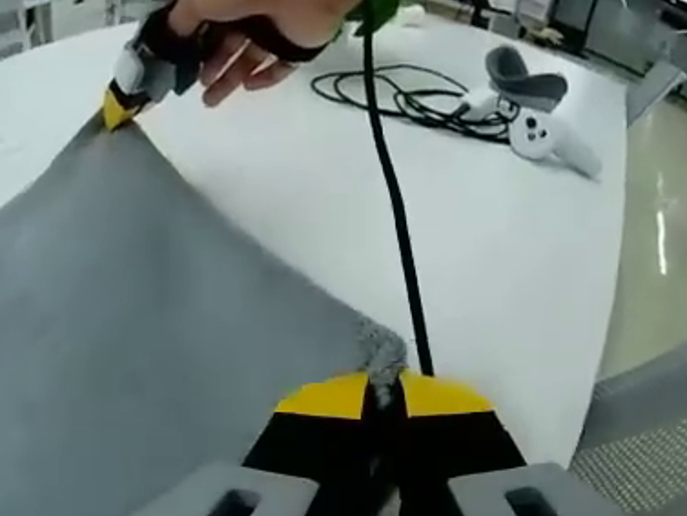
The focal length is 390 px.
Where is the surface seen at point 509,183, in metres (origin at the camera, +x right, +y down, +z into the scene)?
(0.180, -0.079, 0.388)

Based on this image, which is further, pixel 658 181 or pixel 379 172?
pixel 658 181

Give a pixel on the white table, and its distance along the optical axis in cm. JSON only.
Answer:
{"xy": [503, 230], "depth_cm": 32.3}

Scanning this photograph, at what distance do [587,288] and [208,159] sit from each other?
0.36m

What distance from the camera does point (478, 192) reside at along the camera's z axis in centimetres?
36.6

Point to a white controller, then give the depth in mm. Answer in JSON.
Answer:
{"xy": [554, 135], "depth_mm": 413}

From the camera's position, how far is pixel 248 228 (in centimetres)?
28.8

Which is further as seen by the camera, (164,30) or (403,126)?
(403,126)

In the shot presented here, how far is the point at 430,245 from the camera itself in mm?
300

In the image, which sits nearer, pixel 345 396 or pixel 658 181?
pixel 345 396

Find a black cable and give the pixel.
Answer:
(398,214)

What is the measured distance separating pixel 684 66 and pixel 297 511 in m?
6.86

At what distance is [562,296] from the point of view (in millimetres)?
268

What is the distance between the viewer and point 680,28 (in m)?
3.33

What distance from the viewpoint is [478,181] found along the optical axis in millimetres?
382

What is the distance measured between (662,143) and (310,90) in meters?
4.46

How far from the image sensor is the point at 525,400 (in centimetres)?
20.3

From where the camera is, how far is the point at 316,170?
35.7 centimetres

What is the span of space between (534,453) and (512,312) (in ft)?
0.35

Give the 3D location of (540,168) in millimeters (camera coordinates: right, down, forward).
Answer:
(242, -106, 425)
